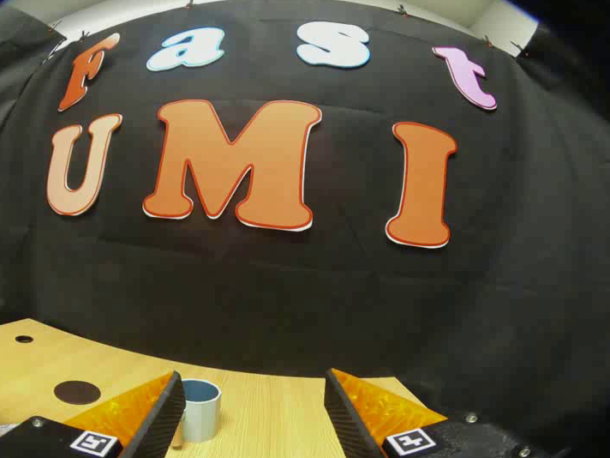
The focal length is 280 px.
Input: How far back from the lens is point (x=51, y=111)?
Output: 53.4 centimeters
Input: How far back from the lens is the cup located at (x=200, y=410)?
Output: 28.0 centimeters
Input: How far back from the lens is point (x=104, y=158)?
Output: 54.0 centimeters
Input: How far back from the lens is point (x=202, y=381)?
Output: 35.0 centimeters
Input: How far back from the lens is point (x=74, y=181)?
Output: 53.2 centimeters
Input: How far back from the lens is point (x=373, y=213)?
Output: 59.0 centimeters
